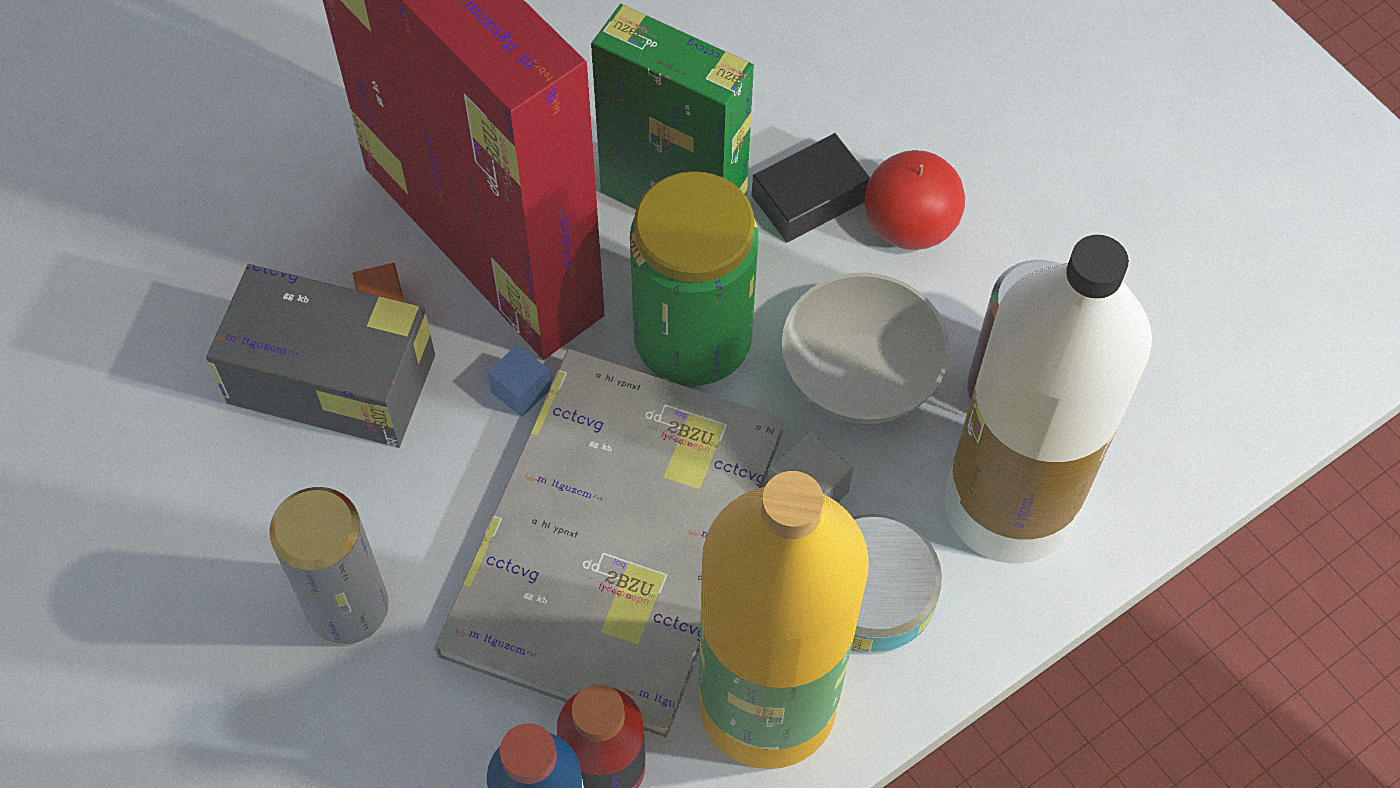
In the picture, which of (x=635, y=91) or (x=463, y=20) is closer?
(x=463, y=20)

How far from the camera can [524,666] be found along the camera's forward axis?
1.213 m

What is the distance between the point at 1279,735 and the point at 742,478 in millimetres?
974

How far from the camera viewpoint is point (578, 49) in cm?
145.9

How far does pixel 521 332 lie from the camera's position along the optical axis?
1336mm

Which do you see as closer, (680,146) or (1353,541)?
(680,146)

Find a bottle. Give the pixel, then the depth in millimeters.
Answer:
(605, 737), 1105 millimeters

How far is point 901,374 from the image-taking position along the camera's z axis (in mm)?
1327

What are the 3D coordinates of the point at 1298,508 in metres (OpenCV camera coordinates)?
(0.659, 0.126, 2.122)

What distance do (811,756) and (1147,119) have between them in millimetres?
554

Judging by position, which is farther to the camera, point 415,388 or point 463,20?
point 415,388

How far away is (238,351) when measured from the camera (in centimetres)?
125.9

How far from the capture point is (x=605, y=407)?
129.8cm

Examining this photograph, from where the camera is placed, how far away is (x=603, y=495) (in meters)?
1.268

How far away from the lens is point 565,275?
1.265 m

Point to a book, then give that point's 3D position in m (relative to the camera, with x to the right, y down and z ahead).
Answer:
(607, 538), at (-0.060, 0.094, 1.253)

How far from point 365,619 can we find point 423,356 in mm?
193

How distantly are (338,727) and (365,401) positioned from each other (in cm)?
20.9

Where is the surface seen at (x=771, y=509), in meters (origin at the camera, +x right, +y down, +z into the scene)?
(0.035, 0.057, 0.944)
